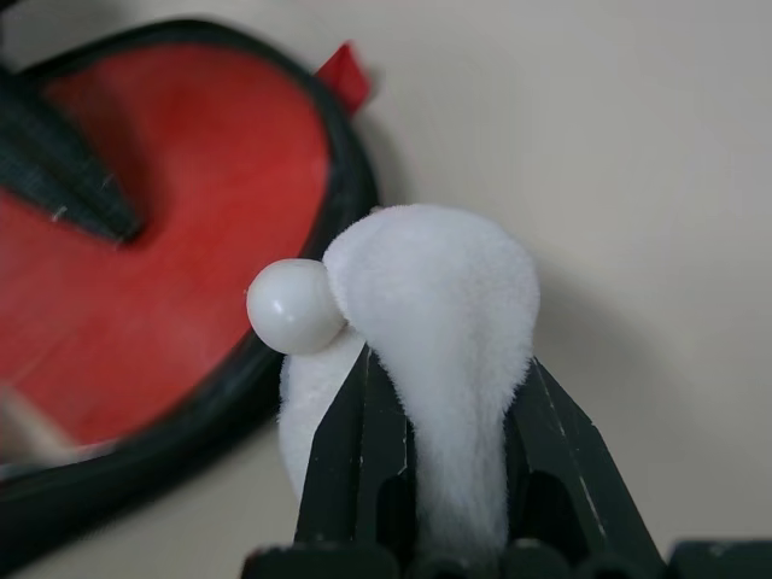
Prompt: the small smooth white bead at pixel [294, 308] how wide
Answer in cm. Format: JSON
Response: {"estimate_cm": 1.8}

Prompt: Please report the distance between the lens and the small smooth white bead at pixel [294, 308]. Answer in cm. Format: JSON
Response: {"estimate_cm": 9.1}

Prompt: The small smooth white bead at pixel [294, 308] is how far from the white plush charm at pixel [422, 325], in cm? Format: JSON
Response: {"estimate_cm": 3.2}

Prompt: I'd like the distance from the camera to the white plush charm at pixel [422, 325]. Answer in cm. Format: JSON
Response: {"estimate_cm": 6.8}

